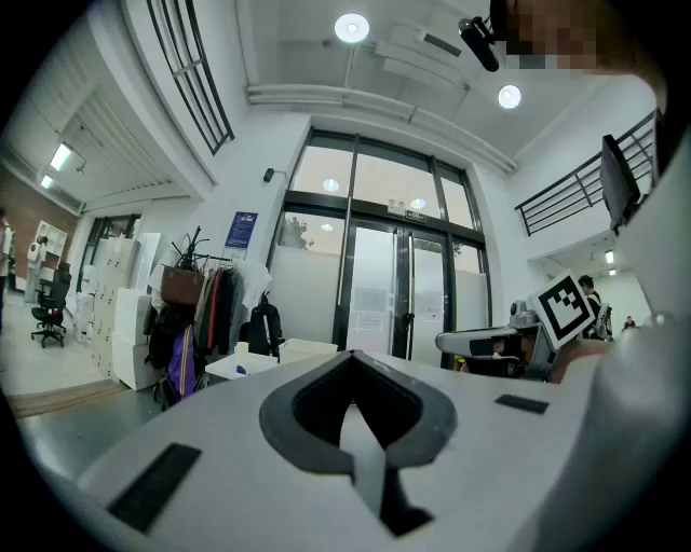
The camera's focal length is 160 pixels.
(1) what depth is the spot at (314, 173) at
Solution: It's about 2312 mm away.
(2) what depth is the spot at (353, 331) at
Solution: It's about 1898 mm away.
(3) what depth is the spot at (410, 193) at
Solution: It's about 2526 mm away.
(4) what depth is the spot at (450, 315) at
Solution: It's about 2103 mm away.
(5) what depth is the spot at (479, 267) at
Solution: It's about 2483 mm away.
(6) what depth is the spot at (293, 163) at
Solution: It's about 2080 mm away.
